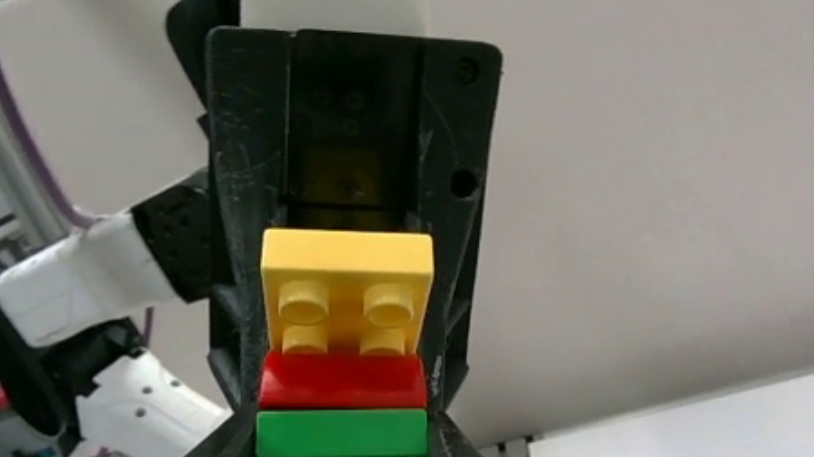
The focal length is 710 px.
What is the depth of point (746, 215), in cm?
64.4
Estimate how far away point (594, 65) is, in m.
0.602
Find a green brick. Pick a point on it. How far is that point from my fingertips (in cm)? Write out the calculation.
Where the fingertips would meet: at (342, 427), depth ≈ 14.9 cm
Green brick: at (288, 432), depth ≈ 13.1 cm
Ahead = object depth − fingertip depth = 13.1 − 14.9 = -1.8 cm
Right of the fingertips ≈ -0.9 cm
Down from the fingertips ≈ -0.1 cm
Total distance = √(ahead² + right² + down²) = √((-1.8)² + (-0.9)² + (-0.1)²) = 2.0 cm
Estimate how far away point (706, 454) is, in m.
0.603
